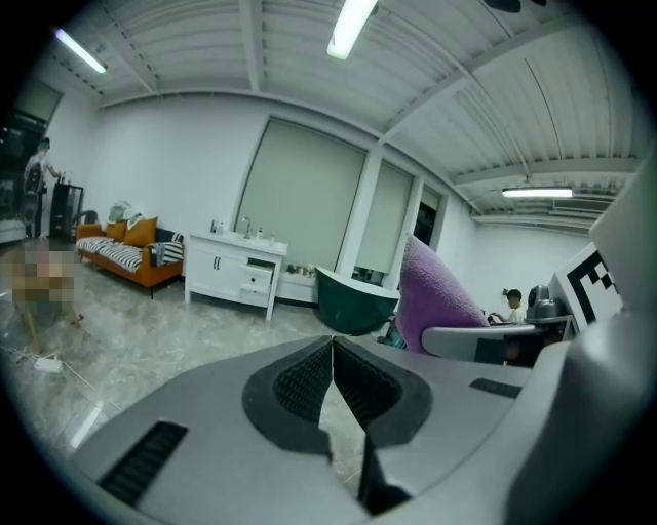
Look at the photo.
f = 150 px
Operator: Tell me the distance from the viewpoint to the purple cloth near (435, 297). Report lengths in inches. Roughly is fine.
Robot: 5 inches.
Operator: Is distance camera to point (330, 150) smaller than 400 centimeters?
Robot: Yes.
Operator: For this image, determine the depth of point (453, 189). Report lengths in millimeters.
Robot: 2446 millimeters.
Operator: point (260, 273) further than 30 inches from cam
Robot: Yes.
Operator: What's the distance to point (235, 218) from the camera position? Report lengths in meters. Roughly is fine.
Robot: 1.80 meters.
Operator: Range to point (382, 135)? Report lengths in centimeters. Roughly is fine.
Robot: 181 centimeters.
